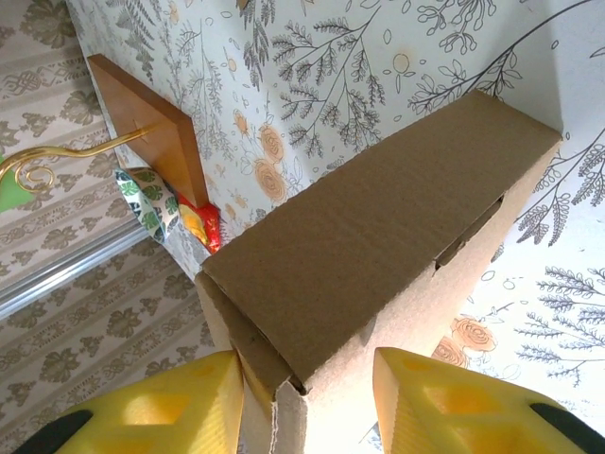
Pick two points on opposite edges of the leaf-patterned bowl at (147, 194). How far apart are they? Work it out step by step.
Real size ≈ 9.5 cm
Opposite edges: (129, 168), (171, 229)
Size in the image = √((171 - 129)² + (229 - 168)²) = 74 px
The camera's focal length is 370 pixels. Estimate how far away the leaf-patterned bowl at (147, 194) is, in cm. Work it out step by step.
Distance from the camera = focal length · real size / size in the image = 370 · 9.5 / 74 = 47.5 cm
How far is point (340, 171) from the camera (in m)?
0.116
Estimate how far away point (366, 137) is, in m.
0.217
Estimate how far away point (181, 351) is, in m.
0.784
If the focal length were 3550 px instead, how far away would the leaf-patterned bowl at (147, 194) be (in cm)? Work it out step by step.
Distance from the camera = focal length · real size / size in the image = 3550 · 9.5 / 74 = 455.7 cm
